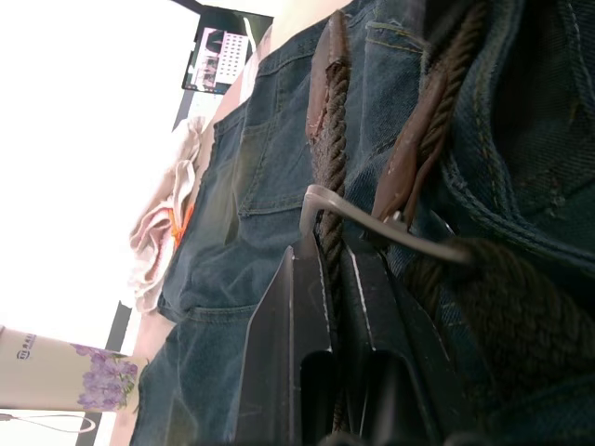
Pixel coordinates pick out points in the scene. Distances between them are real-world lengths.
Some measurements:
distance from point (142, 275) to point (558, 365) = 58.7 centimetres
distance from point (394, 230) to point (473, 144) = 3.8 centimetres
distance from point (591, 224) to point (380, 367) = 6.5 centimetres
